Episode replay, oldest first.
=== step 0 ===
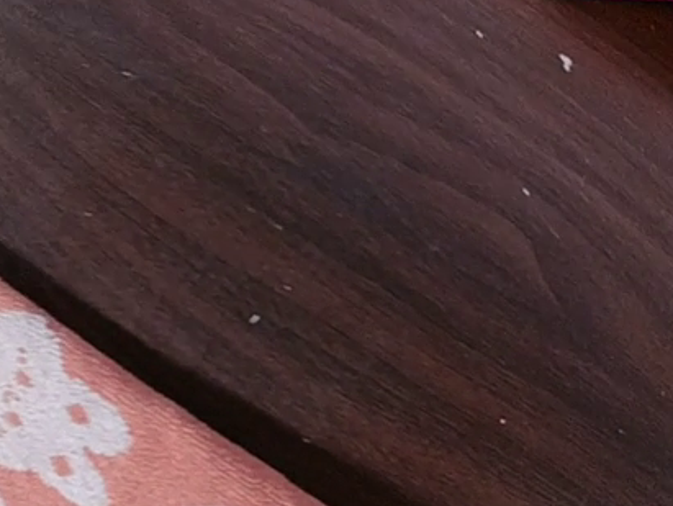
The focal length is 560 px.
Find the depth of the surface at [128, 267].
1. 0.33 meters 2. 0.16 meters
2
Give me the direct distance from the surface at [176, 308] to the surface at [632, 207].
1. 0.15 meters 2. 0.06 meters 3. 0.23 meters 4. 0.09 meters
1
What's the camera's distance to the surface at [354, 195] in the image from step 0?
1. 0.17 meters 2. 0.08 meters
1
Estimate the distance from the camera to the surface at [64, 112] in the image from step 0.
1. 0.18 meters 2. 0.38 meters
1
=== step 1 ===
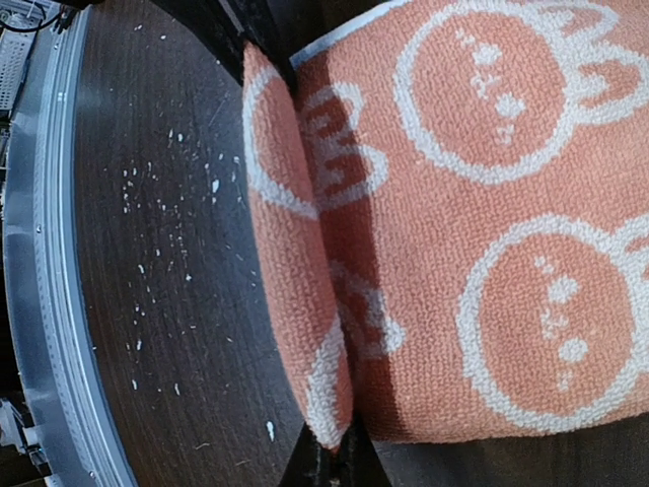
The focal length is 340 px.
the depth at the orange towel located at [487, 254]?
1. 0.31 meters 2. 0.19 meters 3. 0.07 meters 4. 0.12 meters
3
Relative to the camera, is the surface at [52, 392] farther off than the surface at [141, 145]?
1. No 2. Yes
2
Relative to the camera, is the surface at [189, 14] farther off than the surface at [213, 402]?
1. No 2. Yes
1
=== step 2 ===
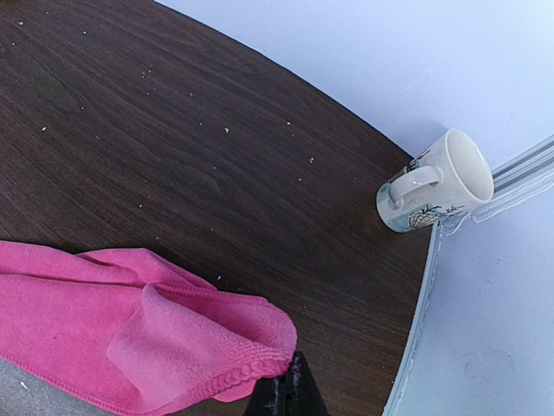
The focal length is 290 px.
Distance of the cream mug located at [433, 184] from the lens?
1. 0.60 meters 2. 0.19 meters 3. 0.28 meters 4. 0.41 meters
3
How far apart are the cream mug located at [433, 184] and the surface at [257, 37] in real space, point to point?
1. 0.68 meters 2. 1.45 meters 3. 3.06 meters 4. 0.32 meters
4
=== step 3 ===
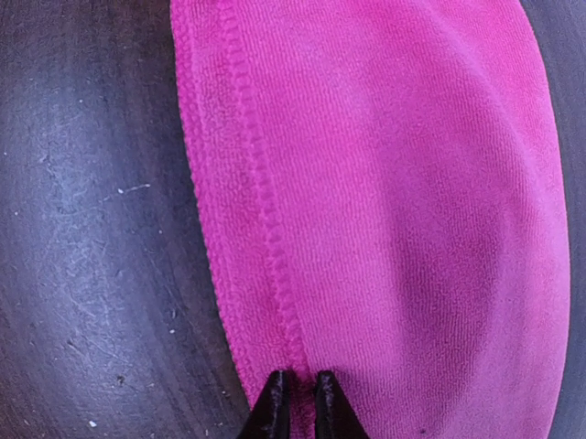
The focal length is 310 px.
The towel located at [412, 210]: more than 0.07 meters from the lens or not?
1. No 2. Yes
2
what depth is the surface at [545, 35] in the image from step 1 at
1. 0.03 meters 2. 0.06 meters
2
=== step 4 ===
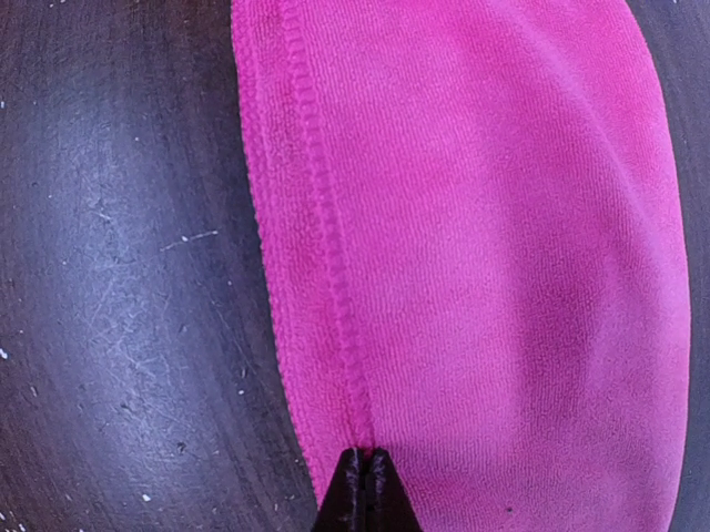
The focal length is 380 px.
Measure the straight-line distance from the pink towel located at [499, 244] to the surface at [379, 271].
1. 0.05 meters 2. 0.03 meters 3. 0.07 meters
2
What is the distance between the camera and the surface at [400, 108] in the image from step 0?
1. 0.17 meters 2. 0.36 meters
1
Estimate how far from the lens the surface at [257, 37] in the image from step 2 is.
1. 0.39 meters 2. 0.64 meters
1
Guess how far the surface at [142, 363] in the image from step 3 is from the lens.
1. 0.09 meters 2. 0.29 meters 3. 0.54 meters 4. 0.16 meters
1
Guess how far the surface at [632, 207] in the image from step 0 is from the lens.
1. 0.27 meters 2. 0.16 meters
2
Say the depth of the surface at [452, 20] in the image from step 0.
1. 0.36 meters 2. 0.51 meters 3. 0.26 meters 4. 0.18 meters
4
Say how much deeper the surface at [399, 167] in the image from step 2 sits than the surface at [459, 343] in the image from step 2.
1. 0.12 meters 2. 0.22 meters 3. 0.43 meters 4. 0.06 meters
1
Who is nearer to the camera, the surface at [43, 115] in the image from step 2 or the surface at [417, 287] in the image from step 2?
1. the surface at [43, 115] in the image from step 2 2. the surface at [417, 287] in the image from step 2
1
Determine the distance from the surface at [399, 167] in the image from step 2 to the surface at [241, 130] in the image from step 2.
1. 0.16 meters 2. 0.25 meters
2
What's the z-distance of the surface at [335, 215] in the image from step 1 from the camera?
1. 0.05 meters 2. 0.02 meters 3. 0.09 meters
3
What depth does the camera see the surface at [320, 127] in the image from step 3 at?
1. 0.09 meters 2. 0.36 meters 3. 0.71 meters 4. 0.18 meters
1
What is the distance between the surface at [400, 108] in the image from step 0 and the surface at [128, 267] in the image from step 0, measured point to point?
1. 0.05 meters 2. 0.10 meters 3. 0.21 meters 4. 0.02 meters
2
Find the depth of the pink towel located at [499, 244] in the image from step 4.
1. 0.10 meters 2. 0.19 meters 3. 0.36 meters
1
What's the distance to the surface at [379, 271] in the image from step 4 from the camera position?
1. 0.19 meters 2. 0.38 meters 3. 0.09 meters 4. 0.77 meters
3
